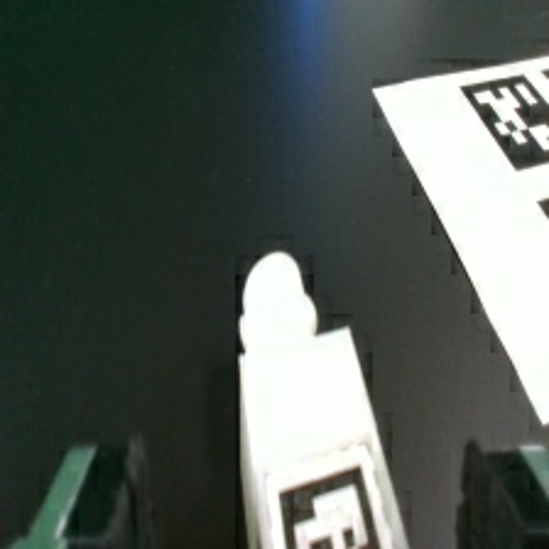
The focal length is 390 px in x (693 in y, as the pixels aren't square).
From the viewpoint, the spot at pixel (77, 45) is farther than the spot at pixel (11, 327) by approximately 87 mm.
The direct distance between the spot at pixel (437, 366) and the spot at pixel (126, 138) works out to 152 mm.
Of the pair the spot at pixel (437, 366) and the spot at pixel (74, 212), the one farther out is the spot at pixel (74, 212).
The depth of the spot at pixel (153, 25) exceeds that of the spot at pixel (126, 138) by 52 mm.
The distance between the lens and the spot at pixel (28, 84) is 206 mm.
The segment joining the spot at pixel (77, 45) and the spot at pixel (153, 25) has a length of 44 mm.
